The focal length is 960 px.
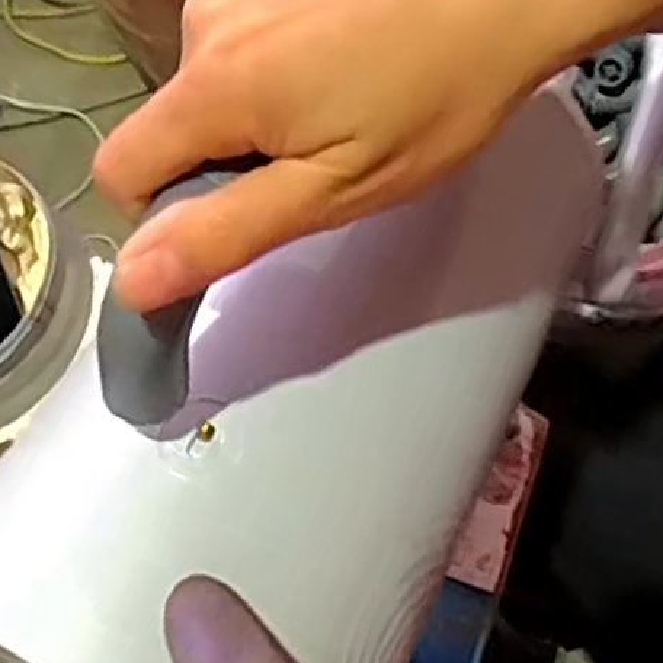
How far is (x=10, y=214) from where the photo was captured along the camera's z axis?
53.5 centimetres

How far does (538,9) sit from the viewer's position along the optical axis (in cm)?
24.2

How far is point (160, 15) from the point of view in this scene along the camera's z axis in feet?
3.245

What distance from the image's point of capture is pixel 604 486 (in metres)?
0.618

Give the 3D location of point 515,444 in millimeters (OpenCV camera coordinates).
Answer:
(98, 57, 534)

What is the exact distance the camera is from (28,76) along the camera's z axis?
4.951ft

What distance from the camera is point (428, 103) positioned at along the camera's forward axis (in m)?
0.235

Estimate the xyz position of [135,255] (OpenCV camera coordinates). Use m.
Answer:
(-0.047, -0.019, 0.228)

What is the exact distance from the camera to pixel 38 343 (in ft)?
1.751

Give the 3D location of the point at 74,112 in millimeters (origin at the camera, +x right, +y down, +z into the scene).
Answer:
(-400, -344, 1461)

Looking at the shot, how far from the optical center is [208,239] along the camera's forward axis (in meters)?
0.231

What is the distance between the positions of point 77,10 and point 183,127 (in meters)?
1.444

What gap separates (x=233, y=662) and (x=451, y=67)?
161mm

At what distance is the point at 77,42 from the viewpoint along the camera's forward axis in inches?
59.54

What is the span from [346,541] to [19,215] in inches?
12.87
